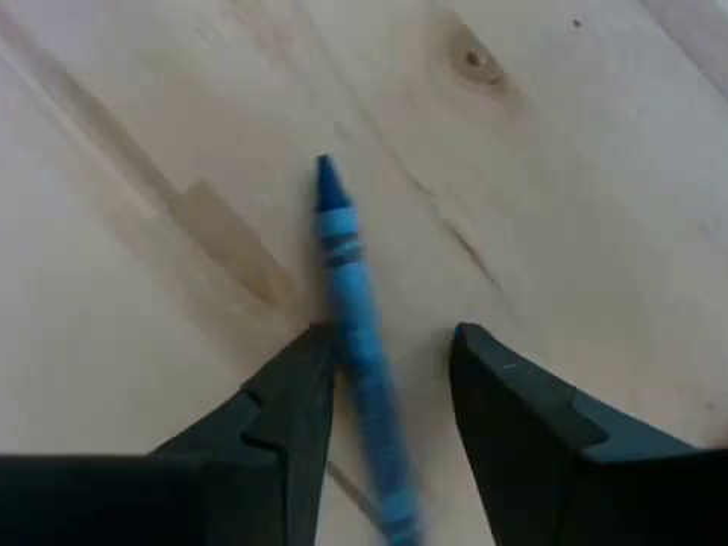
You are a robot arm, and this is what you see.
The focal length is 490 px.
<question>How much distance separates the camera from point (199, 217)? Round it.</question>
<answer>0.10 metres</answer>
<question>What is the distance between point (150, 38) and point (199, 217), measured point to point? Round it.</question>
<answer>0.04 metres</answer>
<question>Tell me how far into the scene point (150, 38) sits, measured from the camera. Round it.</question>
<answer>0.10 metres</answer>
